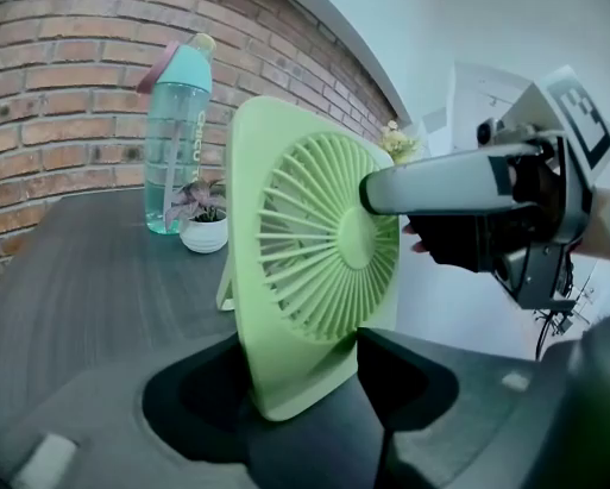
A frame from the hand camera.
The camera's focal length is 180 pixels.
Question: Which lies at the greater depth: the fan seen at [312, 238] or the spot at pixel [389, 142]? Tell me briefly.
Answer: The spot at pixel [389, 142] is more distant.

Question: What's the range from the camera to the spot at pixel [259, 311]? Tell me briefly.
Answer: Somewhere near 65 mm.

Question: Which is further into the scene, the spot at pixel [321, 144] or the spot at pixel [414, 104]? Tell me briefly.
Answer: The spot at pixel [414, 104] lies farther out.

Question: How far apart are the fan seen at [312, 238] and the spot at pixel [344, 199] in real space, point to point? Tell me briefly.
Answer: It comes to 29 mm.

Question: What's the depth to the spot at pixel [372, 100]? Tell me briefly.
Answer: Its depth is about 843 mm.

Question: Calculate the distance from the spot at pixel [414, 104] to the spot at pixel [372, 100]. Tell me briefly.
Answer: It comes to 433 mm.

